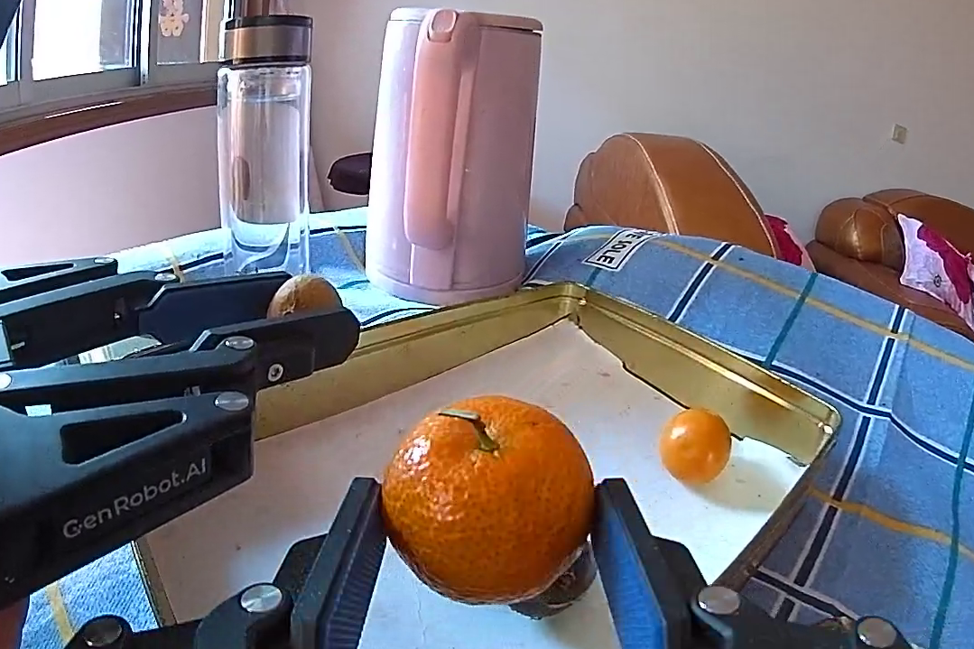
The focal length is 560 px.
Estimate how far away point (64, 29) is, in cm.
103.7
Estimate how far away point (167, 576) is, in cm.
17.0
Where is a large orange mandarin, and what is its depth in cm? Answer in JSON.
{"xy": [490, 483], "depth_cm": 10.0}
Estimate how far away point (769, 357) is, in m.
0.332
